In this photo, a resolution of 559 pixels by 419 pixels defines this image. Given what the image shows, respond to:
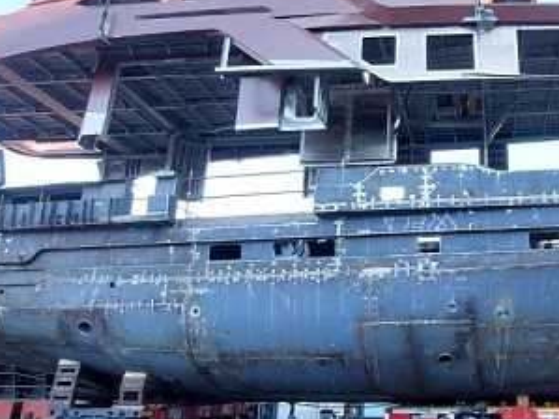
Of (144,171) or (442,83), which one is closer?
(442,83)

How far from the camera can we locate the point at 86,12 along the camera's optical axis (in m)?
13.2

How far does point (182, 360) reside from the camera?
39.0 ft

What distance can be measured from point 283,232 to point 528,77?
4.91 m

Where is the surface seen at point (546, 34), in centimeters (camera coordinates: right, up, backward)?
(481, 317, -1083)

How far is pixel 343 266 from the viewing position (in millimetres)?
10606

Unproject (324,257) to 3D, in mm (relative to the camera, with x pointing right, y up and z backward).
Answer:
(804, -792, -10899)

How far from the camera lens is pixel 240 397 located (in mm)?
12822

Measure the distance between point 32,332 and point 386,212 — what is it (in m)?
6.88

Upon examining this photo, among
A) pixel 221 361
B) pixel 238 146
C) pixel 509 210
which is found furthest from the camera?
pixel 238 146

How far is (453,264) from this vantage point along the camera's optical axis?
32.4 feet

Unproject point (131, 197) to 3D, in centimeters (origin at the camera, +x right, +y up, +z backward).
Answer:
(-256, 24, -1271)

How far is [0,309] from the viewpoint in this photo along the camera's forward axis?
1323 centimetres

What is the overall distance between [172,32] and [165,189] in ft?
9.41

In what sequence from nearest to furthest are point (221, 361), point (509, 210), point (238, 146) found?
point (509, 210)
point (221, 361)
point (238, 146)

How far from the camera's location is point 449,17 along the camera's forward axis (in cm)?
1088

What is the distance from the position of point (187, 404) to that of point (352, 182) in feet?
18.0

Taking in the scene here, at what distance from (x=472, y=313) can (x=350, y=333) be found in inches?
78.6

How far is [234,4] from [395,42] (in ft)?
9.93

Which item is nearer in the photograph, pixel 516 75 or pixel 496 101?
pixel 516 75

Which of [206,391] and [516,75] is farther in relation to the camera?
[206,391]

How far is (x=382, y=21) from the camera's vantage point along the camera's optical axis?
11187mm

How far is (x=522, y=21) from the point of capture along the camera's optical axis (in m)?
10.5
